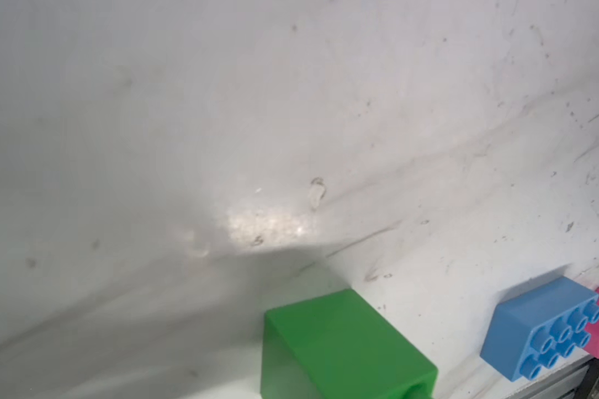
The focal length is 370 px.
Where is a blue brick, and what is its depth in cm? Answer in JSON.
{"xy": [538, 323], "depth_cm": 17.5}
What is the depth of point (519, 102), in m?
0.123
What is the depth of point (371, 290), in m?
0.125
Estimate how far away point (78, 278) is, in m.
0.076
